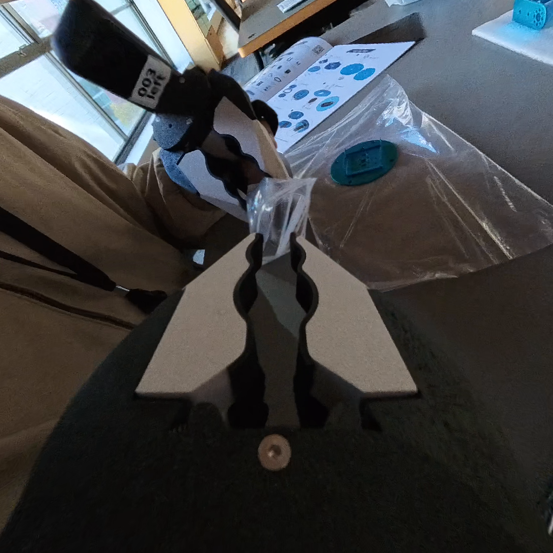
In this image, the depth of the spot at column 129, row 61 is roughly 0.196 metres.
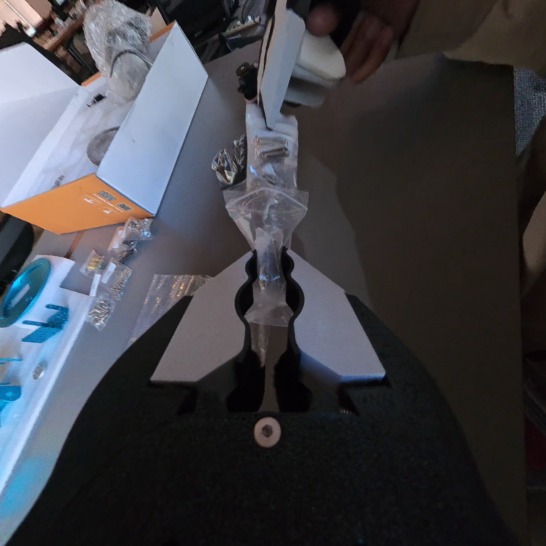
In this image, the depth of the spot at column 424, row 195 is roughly 0.190 metres.
